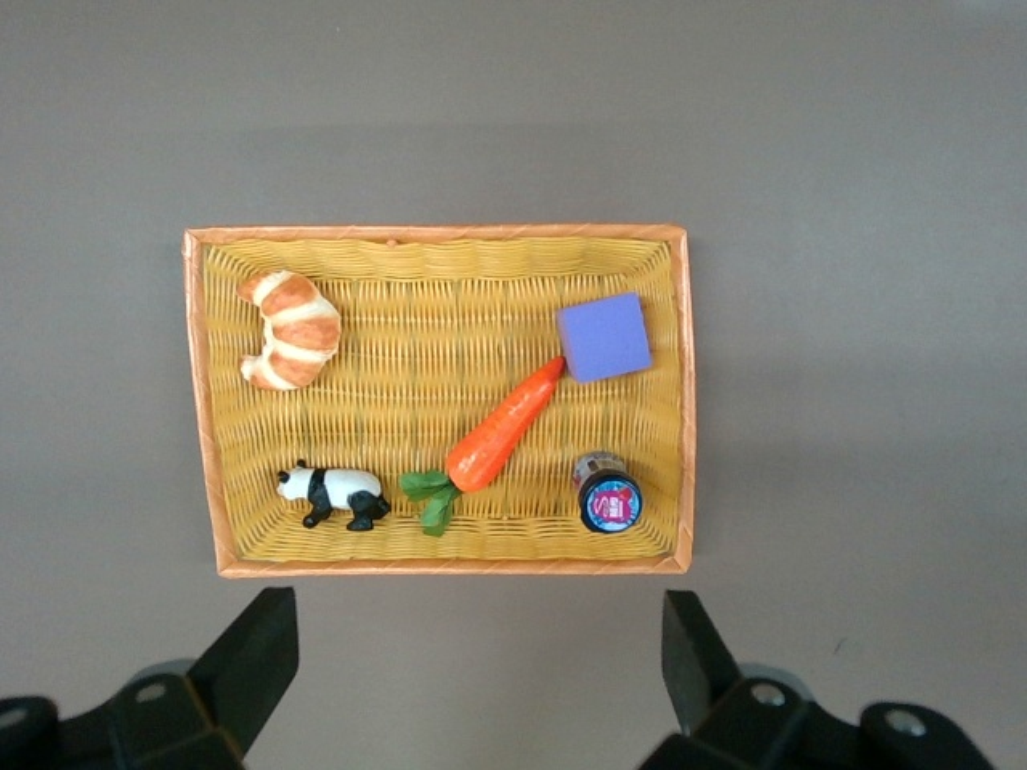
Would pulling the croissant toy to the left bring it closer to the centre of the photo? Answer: no
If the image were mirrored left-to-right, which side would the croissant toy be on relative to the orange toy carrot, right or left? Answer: right
